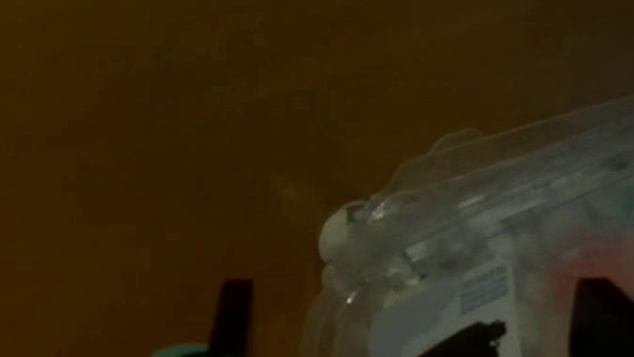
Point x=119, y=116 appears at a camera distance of 8.3 inches.
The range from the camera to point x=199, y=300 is 9.0 inches.
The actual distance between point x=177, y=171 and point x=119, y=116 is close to 1.0 inches.
